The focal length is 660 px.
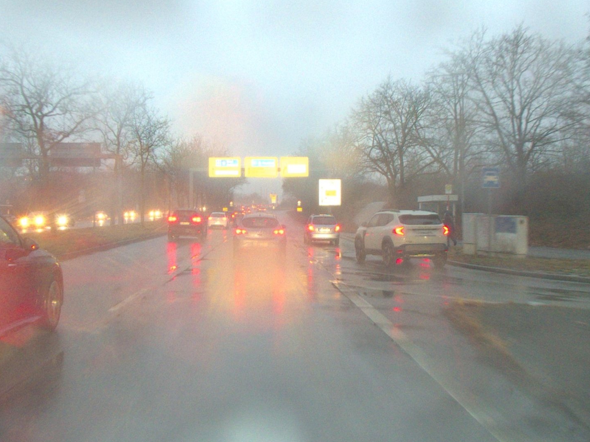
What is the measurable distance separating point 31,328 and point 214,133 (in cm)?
6585

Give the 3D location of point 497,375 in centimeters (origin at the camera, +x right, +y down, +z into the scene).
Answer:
(199, 145, 660)

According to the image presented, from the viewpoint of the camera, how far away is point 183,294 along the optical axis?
236 feet

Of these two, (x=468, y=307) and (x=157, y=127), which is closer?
(x=468, y=307)

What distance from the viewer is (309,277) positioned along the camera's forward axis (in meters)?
73.1

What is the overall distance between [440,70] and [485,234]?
16389mm

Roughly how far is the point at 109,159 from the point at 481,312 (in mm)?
39481

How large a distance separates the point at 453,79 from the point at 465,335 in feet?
98.0

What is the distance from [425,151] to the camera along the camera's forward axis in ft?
155

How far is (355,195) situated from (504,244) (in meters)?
52.5

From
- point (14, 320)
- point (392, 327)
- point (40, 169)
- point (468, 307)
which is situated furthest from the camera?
point (40, 169)

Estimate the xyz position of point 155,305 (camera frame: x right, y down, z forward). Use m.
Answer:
(-2.27, 1.31, 10.72)

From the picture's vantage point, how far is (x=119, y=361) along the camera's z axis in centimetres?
690

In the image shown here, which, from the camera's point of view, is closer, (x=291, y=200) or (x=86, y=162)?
(x=86, y=162)

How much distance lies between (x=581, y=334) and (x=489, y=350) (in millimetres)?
1486

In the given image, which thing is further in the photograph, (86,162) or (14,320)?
(86,162)

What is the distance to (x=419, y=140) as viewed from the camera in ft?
144

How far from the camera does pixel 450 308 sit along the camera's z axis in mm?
10845

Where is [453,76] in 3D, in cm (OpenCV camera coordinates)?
(864, -753, 3644)

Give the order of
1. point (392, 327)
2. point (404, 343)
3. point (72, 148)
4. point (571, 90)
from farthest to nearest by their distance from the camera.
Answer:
point (72, 148) → point (571, 90) → point (392, 327) → point (404, 343)

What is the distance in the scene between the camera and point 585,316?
376 inches

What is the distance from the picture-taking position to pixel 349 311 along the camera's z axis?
72626 mm

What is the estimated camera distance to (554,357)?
7.06 m
